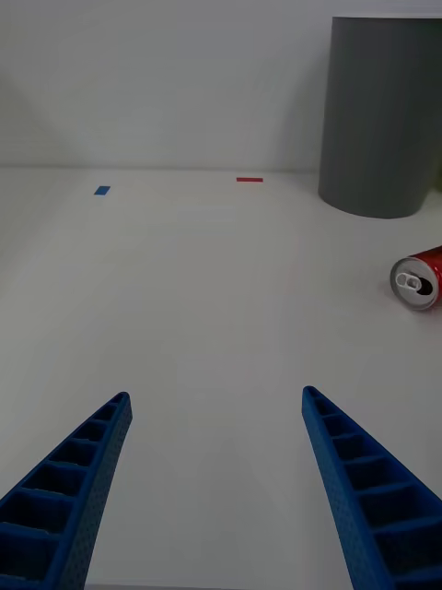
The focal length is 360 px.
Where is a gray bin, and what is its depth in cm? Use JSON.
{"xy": [382, 134], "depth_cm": 44.3}
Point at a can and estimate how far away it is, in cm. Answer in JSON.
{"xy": [418, 281], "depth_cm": 34.2}
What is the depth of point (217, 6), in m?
0.514
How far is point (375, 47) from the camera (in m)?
0.393
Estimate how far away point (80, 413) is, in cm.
25.9
